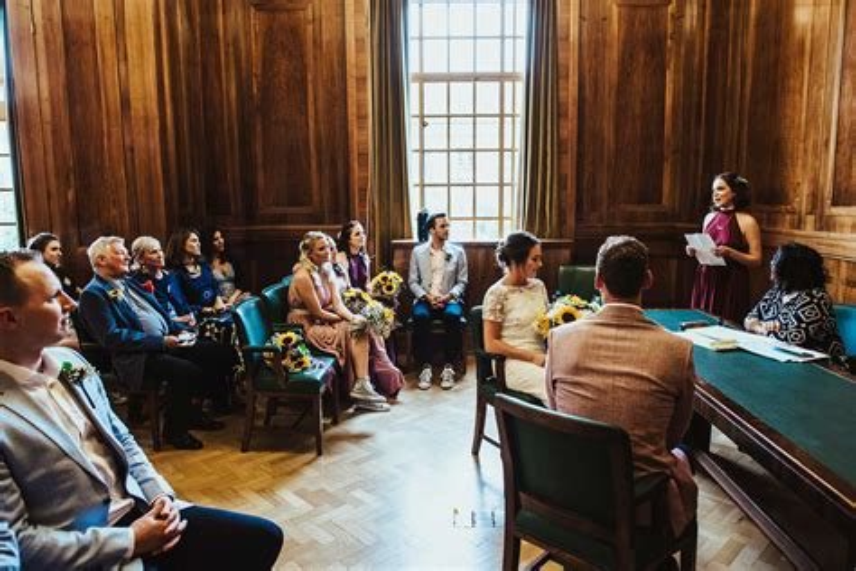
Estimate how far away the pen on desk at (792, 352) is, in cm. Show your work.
Edge pixels: (774, 348), (815, 357)
Real size: about 17.3 cm
Size in the image = sqrt((815 - 774)^2 + (357 - 348)^2) = 42 px
Focal length: about 690 px
Depth = focal length * real size / size in the image = 690 * 17.3 / 42 = 284.2 cm
